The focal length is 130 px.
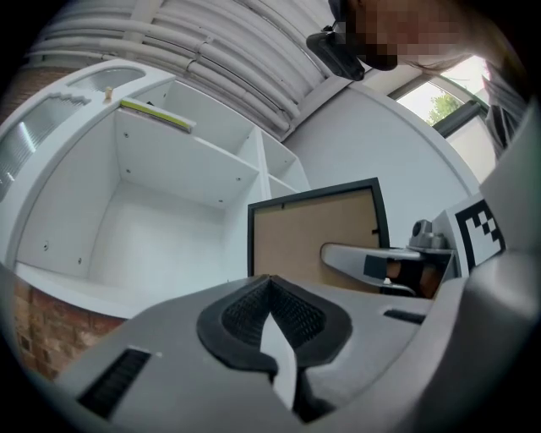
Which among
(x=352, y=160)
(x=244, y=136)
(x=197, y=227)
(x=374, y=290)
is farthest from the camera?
(x=352, y=160)

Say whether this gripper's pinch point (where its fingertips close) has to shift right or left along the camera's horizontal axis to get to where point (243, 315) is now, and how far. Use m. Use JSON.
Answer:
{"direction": "left", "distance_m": 0.026}

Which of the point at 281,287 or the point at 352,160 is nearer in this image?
the point at 281,287

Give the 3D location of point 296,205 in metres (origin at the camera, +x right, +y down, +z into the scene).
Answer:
(0.036, -0.015, 0.176)

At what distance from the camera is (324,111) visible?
1102mm

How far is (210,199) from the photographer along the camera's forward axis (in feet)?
1.376

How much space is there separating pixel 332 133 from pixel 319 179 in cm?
48.6

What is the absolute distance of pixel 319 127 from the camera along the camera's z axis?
1.092 m

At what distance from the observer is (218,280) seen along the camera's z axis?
372 millimetres

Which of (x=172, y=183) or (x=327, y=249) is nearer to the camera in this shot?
(x=327, y=249)

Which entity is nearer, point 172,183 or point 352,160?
point 172,183

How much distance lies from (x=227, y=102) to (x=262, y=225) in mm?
1196

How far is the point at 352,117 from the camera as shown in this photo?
840mm

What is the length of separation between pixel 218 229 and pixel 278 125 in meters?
1.147

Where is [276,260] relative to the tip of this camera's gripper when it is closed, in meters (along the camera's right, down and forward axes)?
(0.001, 0.015, 0.076)

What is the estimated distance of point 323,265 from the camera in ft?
0.467

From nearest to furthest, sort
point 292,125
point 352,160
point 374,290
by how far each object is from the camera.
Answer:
point 374,290 < point 352,160 < point 292,125

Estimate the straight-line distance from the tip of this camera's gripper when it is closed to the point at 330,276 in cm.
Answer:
7.0

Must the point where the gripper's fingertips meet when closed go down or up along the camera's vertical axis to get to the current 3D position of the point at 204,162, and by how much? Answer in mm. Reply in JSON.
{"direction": "up", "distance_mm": 187}

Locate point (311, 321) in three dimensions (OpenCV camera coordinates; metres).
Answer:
(0.024, 0.063, 0.061)

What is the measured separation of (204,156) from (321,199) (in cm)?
28.4

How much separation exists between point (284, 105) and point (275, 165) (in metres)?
0.705

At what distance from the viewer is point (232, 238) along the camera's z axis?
37.1cm

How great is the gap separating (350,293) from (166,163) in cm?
41.8

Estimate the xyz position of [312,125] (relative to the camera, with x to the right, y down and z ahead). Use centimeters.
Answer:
(44.8, -96.7, 117.2)

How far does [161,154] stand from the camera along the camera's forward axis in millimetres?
238

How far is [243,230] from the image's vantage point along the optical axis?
1.101 feet
